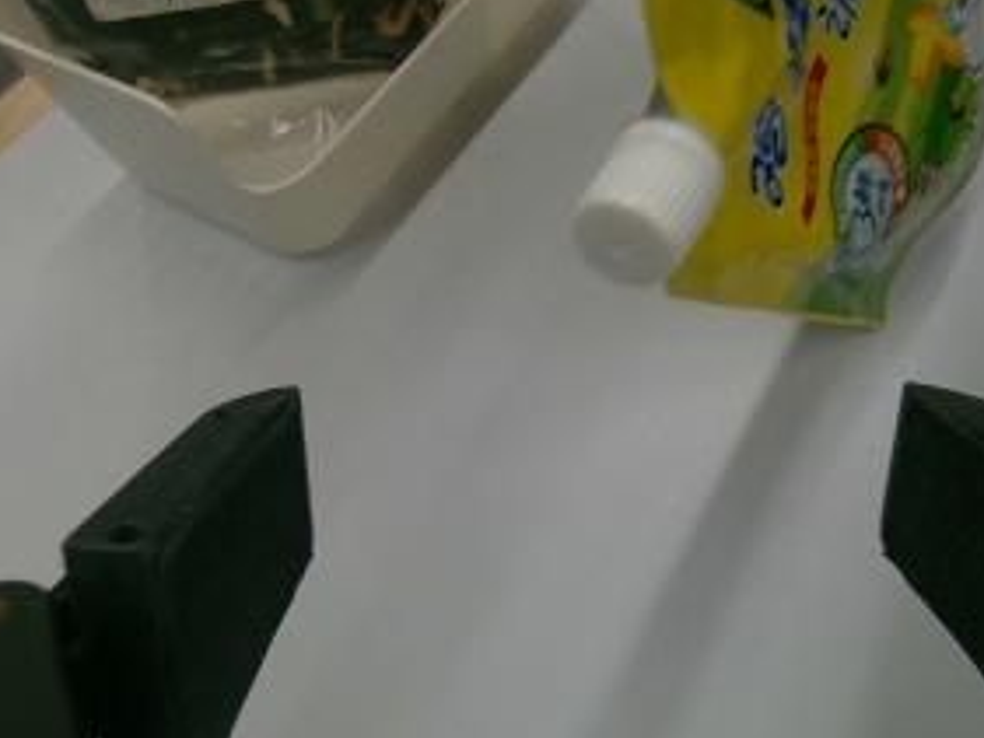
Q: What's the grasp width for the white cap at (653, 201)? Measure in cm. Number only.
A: 1.8
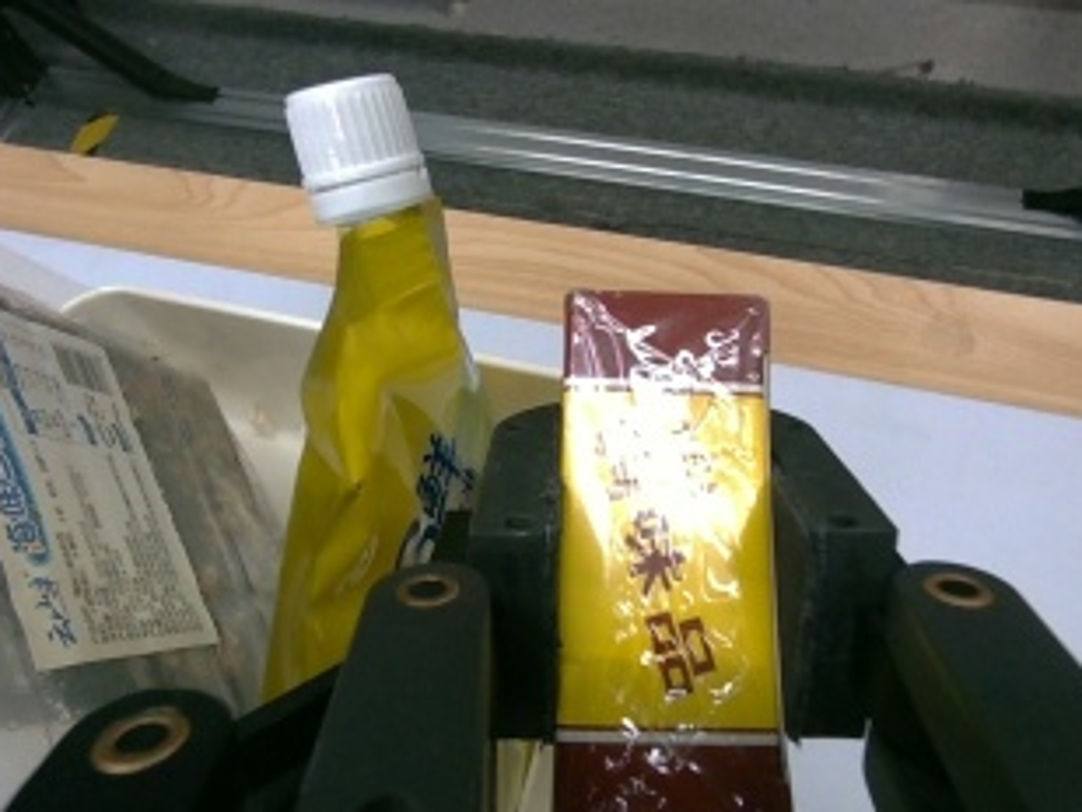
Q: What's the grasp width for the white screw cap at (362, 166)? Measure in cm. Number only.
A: 1.8
